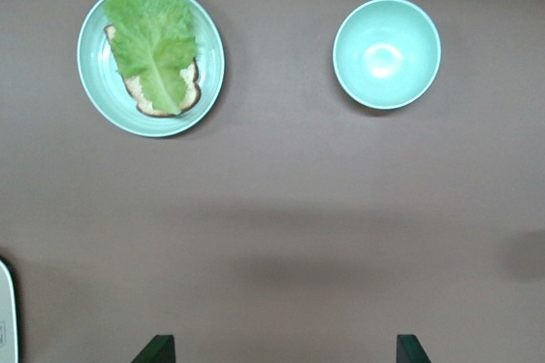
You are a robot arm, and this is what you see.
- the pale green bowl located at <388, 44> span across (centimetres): 13.6
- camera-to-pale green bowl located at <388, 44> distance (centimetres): 51.0
